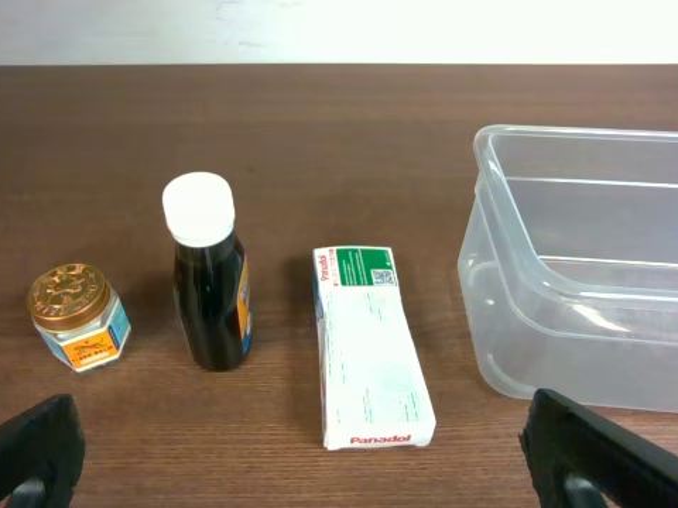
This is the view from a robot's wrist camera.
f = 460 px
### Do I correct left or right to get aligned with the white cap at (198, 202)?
left

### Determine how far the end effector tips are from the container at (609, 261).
12.5 inches

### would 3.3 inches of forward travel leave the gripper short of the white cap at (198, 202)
yes

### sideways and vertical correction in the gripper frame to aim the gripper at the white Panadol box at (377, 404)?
right by 1.3 inches / down by 3.5 inches

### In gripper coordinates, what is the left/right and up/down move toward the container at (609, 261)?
right by 8.5 inches / down by 3.0 inches

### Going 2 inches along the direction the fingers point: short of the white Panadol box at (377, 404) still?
yes

